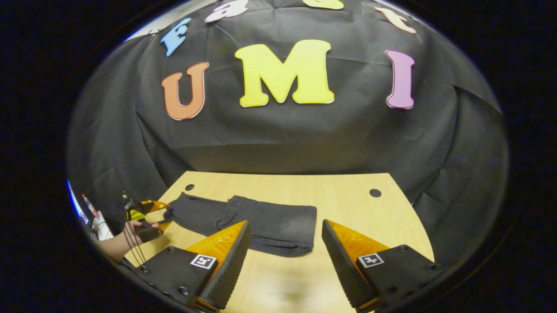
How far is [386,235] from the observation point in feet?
1.069

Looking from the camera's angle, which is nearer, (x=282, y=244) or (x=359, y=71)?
(x=282, y=244)

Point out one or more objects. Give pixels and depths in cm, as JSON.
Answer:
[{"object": "jeans", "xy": [279, 224], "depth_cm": 42.1}, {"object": "wooden table", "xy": [313, 191], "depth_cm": 58.6}]

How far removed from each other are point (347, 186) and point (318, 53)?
626 millimetres

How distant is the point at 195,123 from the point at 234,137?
0.231 m

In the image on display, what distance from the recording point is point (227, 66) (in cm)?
48.8

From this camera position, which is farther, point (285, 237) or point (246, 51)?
point (246, 51)

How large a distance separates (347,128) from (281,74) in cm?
35.0

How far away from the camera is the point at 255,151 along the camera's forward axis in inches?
25.57

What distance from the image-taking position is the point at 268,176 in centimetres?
71.1

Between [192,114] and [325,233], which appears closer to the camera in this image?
[325,233]

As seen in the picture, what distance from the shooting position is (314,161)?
0.648m

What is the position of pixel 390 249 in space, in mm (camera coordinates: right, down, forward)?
(78, 73, 62)

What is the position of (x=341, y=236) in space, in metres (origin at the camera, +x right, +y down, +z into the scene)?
(0.054, 0.078, 0.104)

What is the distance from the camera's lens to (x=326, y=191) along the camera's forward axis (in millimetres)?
572

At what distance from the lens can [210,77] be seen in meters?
0.520

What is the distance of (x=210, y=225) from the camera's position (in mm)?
423

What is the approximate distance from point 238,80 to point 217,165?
47.5 cm
